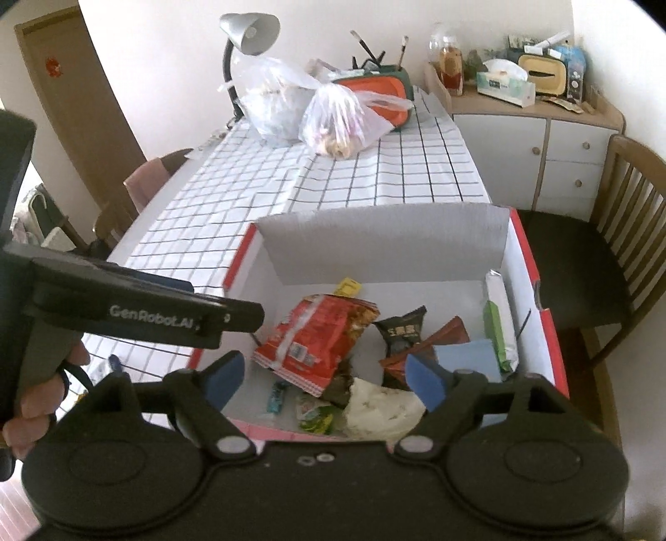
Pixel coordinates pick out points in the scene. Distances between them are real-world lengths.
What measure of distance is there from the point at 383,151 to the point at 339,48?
0.560 metres

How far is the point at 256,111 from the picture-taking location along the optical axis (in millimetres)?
673

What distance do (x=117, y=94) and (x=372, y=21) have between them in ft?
3.582

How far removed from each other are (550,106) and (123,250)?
3.912 feet

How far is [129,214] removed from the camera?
854mm

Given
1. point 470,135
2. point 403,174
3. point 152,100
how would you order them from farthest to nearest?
point 152,100
point 470,135
point 403,174

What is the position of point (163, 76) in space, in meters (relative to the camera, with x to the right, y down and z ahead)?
(-0.651, -0.821, 0.901)

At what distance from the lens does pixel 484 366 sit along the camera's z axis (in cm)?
21.4

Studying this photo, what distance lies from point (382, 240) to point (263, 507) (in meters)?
0.300

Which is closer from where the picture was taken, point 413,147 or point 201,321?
point 201,321

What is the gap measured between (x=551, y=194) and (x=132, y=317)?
41.24 inches

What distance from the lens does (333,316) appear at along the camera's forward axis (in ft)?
0.948

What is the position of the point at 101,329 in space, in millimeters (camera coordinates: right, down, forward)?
(-76, 16, 83)

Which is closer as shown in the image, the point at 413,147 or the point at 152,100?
the point at 413,147

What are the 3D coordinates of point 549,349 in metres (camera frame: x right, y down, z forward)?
(0.151, 0.045, 0.168)

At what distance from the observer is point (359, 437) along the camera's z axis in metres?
0.221

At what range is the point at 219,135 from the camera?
36.09 inches

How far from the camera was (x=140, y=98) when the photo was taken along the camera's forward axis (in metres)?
0.969

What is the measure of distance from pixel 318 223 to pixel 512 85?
29.12 inches

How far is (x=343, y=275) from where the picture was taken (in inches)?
14.57

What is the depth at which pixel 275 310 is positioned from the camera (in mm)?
374

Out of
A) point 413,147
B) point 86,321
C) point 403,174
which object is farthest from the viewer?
point 413,147

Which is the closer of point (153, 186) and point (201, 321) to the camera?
point (201, 321)
